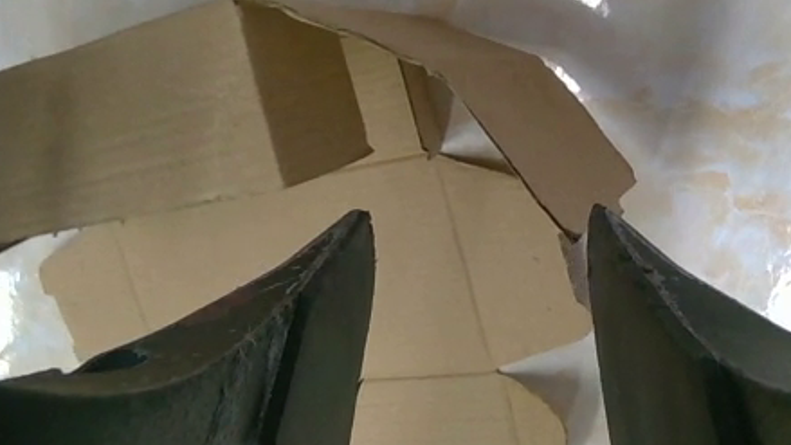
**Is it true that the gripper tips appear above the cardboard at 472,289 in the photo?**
yes

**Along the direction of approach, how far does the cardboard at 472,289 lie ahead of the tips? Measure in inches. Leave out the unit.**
2

